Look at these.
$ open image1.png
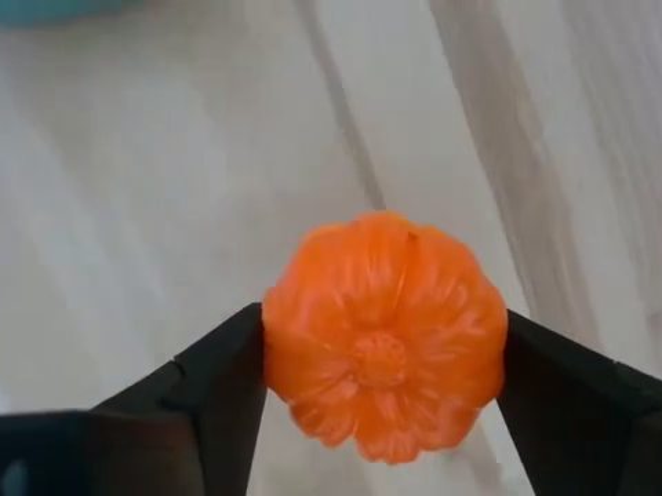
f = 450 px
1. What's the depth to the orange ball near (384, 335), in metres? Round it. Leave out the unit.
0.09
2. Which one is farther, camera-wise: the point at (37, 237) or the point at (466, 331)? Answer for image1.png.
point at (37, 237)
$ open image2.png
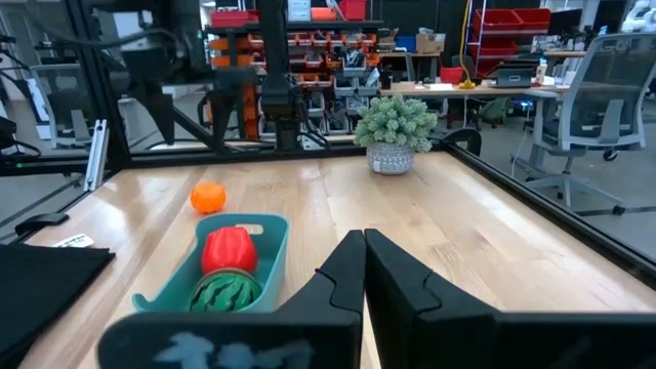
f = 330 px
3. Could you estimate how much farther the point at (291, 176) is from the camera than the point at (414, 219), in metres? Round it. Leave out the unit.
0.17
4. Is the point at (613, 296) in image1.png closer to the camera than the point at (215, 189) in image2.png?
yes
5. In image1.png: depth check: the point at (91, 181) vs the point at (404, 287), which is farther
point at (91, 181)
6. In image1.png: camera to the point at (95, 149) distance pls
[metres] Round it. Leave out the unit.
0.18
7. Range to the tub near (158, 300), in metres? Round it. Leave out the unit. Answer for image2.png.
0.28
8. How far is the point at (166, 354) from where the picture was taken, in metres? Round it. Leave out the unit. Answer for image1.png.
0.19
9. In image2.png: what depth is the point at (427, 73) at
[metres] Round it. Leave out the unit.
3.57
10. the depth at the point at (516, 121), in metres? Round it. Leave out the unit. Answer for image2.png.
4.05
